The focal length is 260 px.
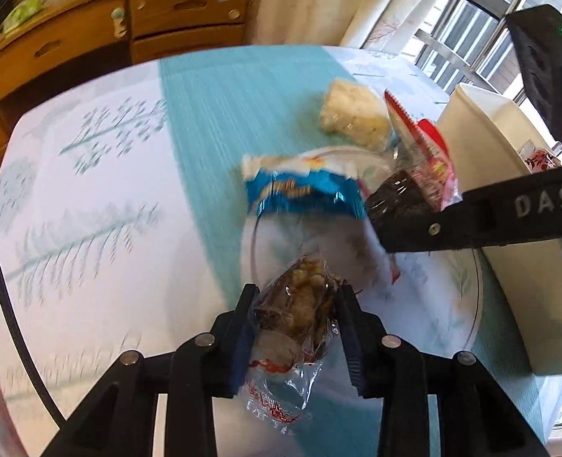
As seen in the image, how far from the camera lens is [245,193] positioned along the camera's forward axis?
171mm

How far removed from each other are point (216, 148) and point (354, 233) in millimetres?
120

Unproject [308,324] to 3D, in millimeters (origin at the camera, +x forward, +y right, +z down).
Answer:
(106, 12, 42)

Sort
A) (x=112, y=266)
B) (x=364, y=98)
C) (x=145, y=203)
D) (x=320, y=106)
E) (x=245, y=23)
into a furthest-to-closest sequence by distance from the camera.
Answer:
(x=245, y=23), (x=320, y=106), (x=364, y=98), (x=145, y=203), (x=112, y=266)

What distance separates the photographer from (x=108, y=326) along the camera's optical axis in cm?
11.6

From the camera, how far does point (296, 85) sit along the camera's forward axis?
246 mm

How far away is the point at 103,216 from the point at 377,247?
191mm

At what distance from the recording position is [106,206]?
148mm

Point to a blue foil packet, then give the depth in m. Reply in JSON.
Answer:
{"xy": [304, 195], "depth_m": 0.150}

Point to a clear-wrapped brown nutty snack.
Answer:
(302, 306)

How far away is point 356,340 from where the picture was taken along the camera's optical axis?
0.263 feet

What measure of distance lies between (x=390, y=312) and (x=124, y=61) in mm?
840

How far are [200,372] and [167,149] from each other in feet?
0.540

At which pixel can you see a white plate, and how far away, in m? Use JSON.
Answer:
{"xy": [463, 312], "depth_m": 0.159}

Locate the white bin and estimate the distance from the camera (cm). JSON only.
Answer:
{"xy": [496, 132], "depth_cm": 14.0}

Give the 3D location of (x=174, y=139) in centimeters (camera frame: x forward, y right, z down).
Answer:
(18.4, -8.5, -7.0)

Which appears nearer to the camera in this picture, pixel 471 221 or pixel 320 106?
pixel 471 221

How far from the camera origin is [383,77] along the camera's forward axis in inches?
12.09

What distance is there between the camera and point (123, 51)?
491 mm

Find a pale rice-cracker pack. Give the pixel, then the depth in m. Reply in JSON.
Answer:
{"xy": [354, 116], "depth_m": 0.190}

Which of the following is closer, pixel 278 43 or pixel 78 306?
pixel 78 306

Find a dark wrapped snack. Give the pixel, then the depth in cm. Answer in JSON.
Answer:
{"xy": [396, 195], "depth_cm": 12.6}

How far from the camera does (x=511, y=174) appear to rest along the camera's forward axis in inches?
5.55
